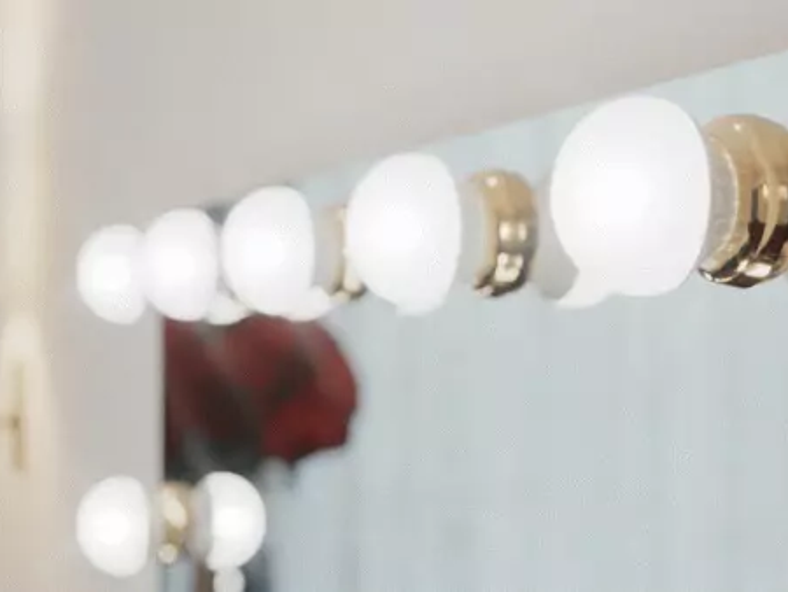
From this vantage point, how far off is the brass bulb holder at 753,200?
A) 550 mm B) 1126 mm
A
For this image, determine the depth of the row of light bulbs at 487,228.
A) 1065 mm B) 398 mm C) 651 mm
C
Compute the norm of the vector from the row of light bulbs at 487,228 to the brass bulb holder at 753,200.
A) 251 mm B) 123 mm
B
